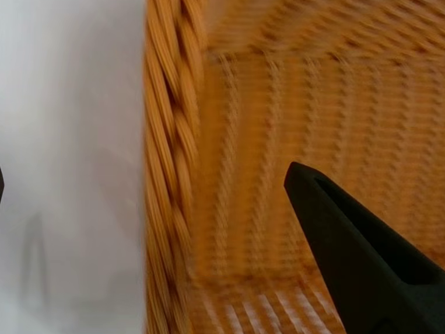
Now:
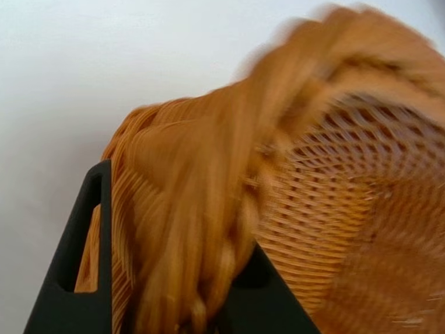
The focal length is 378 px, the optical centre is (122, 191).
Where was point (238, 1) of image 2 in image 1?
out of view
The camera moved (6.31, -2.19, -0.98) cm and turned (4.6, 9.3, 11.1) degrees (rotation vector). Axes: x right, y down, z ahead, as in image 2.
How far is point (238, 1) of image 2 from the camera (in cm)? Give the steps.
In image 1: out of view, so can't triangulate
Estimated depth ≈ 27.3 cm
